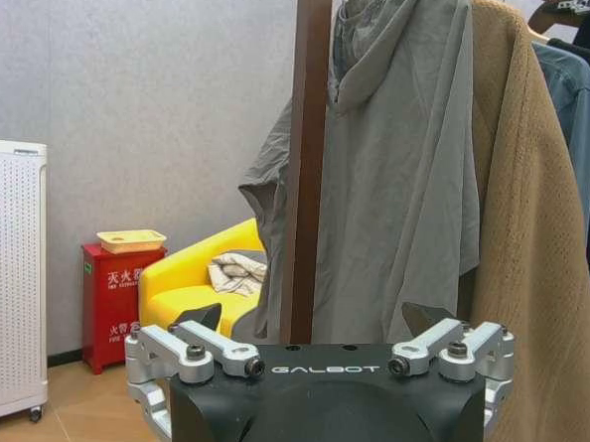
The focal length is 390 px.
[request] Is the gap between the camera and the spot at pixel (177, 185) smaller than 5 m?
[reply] Yes
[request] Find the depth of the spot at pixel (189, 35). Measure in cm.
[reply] 214.6 cm
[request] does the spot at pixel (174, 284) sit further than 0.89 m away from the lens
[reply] Yes
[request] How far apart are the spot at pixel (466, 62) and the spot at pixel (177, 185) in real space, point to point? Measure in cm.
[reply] 200.4 cm
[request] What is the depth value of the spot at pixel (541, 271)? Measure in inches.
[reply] 16.7 in
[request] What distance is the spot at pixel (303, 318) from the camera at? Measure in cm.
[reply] 57.5 cm
